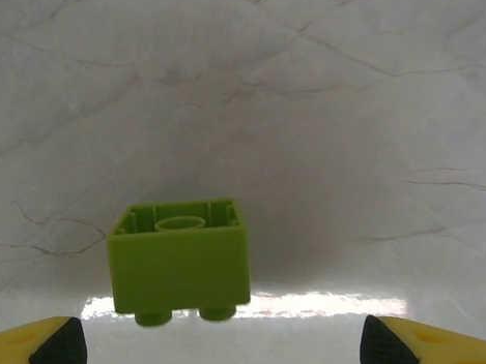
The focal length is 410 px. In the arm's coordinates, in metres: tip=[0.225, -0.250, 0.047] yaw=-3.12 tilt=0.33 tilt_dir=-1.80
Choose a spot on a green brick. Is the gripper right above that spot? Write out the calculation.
Green brick: pixel (178, 255)
Going straight down, the gripper lands at: (222, 331)
Offset right in the image ~ -0.010 m
Offset up in the image ~ 0.019 m
Image right, in the arm's axes = (cos(yaw), sin(yaw)) = (cos(-3.12), sin(-3.12)) = (-1.000, -0.022)
Image up, in the arm's axes = (-sin(yaw), cos(yaw)) = (0.022, -1.000)
Move = offset right * image right + offset up * image up = -0.010 * (-1.000, -0.022) + 0.019 * (0.022, -1.000) = (0.010, -0.019) m
Goal = tip + move = (0.225, -0.250) + (0.010, -0.019) = (0.235, -0.269) m
Length of the move = sqrt(0.010**2 + (-0.019)**2) = 0.021 m
Lined up (within 0.02 m)? 0.021 >= 0.02, so no
